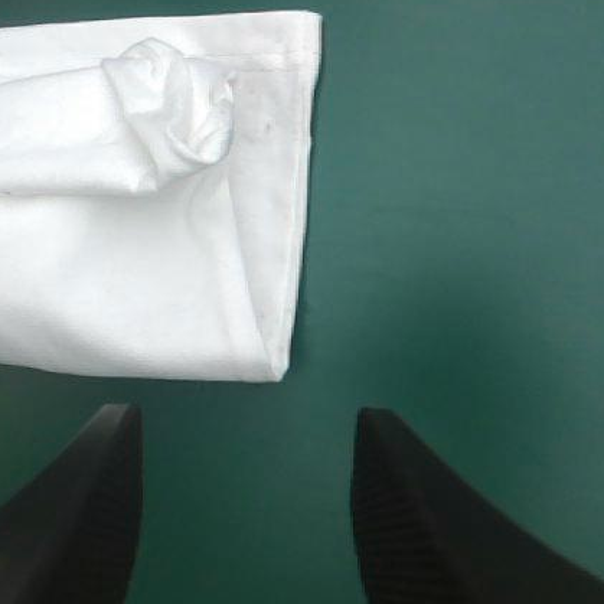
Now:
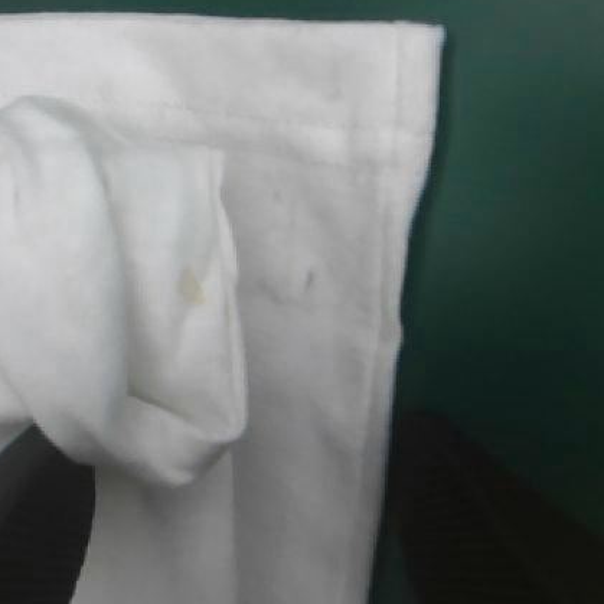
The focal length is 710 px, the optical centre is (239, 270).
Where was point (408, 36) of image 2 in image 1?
[308, 15]
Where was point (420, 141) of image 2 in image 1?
[315, 56]
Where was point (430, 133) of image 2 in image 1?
[319, 53]
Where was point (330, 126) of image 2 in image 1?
[277, 53]
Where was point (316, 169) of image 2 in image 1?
[271, 72]
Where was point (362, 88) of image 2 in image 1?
[290, 36]
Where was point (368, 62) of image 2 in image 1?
[292, 26]
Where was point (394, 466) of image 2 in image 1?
[310, 203]
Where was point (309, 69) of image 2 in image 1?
[267, 30]
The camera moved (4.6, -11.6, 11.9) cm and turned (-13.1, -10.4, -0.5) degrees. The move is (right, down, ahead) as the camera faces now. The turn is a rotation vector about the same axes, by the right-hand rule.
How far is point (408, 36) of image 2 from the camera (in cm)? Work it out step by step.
Match in image 1: (308, 15)
Lens distortion: small
With the camera's turn undone = (308, 15) rotated by (13.1, 10.4, 0.5) degrees = (463, -202)
Disparity in y = -202 - 36 = -238 px
Pixels from centre = -202 - 270 = -472 px
Depth = (focal length * move down - pixels from centre * move ahead) / disparity = (710 * (-11.6) - (-472) * 11.9) / (-238) = (-8236 - (-5616.8)) / (-238) = -2619.2 / (-238) = 11.0 cm
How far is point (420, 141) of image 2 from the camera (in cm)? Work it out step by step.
Match in image 1: (315, 56)
Lens distortion: small
With the camera's turn undone = (315, 56) rotated by (13.1, 10.4, 0.5) degrees = (469, -150)
Disparity in y = -150 - 141 = -291 px
Pixels from centre = -150 - 270 = -420 px
Depth = (focal length * move down - pixels from centre * move ahead) / disparity = (710 * (-11.6) - (-420) * 11.9) / (-291) = (-8236 - (-4998)) / (-291) = -3238 / (-291) = 11.1 cm
